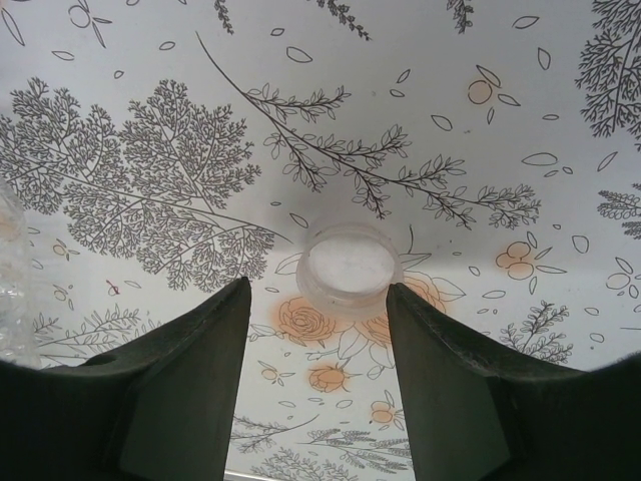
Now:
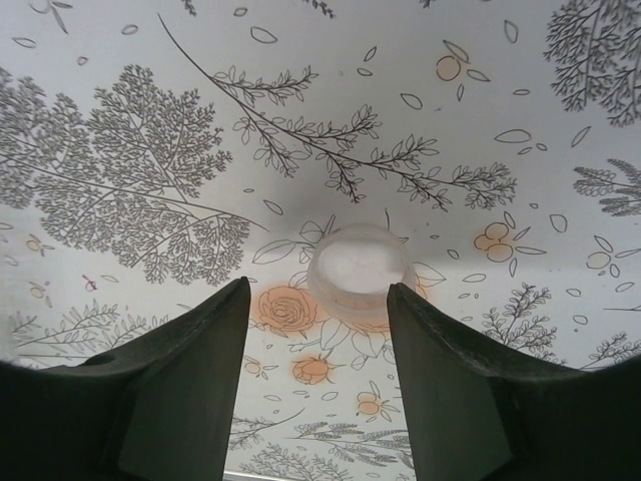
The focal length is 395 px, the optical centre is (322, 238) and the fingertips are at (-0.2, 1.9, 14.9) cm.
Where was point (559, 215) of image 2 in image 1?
[581, 237]
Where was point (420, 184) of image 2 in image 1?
[445, 203]
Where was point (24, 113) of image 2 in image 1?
[58, 123]
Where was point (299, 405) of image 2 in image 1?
[314, 411]
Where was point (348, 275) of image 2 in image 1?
[366, 286]
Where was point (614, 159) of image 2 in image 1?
[638, 184]
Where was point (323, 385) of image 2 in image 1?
[338, 393]
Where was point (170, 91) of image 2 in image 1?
[203, 106]
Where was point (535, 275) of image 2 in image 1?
[554, 293]
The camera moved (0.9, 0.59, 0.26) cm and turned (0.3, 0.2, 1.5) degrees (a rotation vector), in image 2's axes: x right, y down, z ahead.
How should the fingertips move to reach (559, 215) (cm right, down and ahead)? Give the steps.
Same point in image 1: (581, 237)
Lens distortion: small
Without the rotation = (581, 237) rotated by (-0.3, -0.2, -1.5) degrees = (579, 232)
Shift in x = 579 - 559 = 20 px
Pixels from centre = 579 - 322 = 257 px
Depth = (focal length × move right - pixels from centre × move ahead) / shift = (395 × 0.9 - 257 × 0.26) / 20 = (355.5 - 66.82) / 20 = 288.68 / 20 = 14.4 cm
Right of the camera = (x - centre x) × depth / focal length = (559 - 322) × 14.4 / 395 = 8.6 cm
Down from the camera = (y - centre y) × depth / focal length = (215 - 238) × 14.4 / 395 = -0.8 cm
From the fingertips = (right, down, depth) - fingertips = (8.6, -0.8, 14.4) - (-0.2, 1.9, 14.9) = (8.8, -2.7, -0.5) cm
Would closing now pinch that exact spot? no
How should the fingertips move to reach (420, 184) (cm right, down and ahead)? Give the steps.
Same point in image 1: (445, 203)
Lens distortion: small
Without the rotation = (445, 203) rotated by (-0.3, -0.2, -1.5) degrees = (443, 202)
Shift in x = 443 - 420 = 23 px
Pixels from centre = 443 - 322 = 121 px
Depth = (focal length × move right - pixels from centre × move ahead) / shift = (395 × 0.9 - 121 × 0.26) / 23 = (355.5 - 31.46) / 23 = 324.04 / 23 = 14.1 cm
Right of the camera = (x - centre x) × depth / focal length = (420 - 322) × 14.1 / 395 = 3.5 cm
Down from the camera = (y - centre y) × depth / focal length = (184 - 238) × 14.1 / 395 = -1.9 cm
From the fingertips = (right, down, depth) - fingertips = (3.5, -1.9, 14.1) - (-0.2, 1.9, 14.9) = (3.7, -3.8, -0.8) cm
Would closing now pinch that exact spot? no
